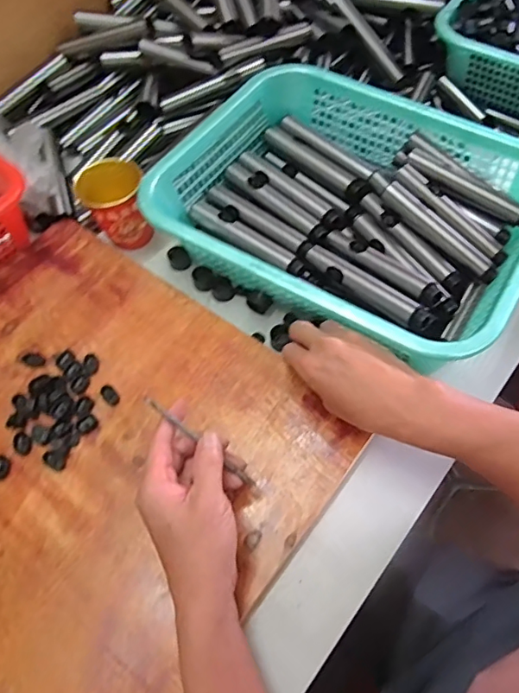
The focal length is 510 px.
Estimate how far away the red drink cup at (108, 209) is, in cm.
58.9
